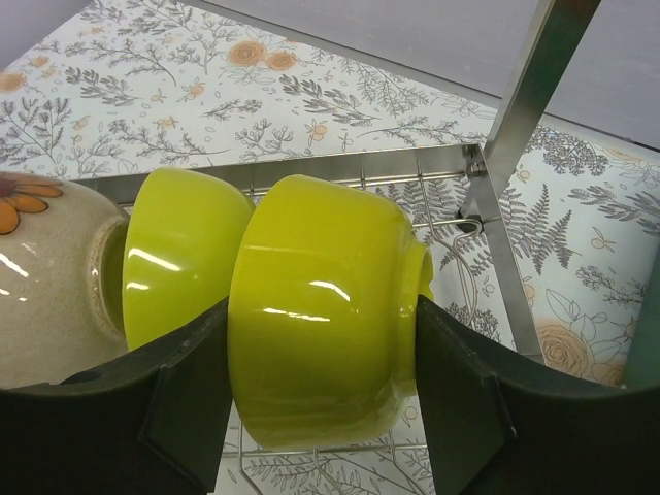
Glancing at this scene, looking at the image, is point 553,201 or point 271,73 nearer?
point 553,201

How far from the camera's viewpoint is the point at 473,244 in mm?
294

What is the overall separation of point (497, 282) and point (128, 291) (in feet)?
0.760

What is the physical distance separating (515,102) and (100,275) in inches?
8.19

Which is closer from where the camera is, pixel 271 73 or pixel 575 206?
pixel 575 206

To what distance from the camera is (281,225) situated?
0.131 m

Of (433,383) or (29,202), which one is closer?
(433,383)

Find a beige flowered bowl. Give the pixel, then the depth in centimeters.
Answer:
[52, 290], 16.0 centimeters

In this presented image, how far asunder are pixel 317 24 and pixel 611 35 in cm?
26.8

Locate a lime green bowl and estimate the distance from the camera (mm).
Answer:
(310, 268), 123 mm

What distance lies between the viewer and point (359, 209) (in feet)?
0.465

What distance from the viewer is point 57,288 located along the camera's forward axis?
16.1 centimetres

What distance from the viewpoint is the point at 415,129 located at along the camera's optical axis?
349mm

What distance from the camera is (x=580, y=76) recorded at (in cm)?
32.4

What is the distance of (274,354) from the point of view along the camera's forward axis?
12.0cm

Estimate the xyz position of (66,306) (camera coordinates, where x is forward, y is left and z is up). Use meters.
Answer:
(0.163, 0.107, -0.022)

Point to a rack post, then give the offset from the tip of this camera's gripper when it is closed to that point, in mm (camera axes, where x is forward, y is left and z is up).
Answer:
(531, 84), offset (38, -95, 98)

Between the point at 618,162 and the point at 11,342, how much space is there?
1.317 feet

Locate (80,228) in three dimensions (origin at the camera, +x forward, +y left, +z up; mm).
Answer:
(168, 105, 10)

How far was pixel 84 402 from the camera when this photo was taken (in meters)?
0.054
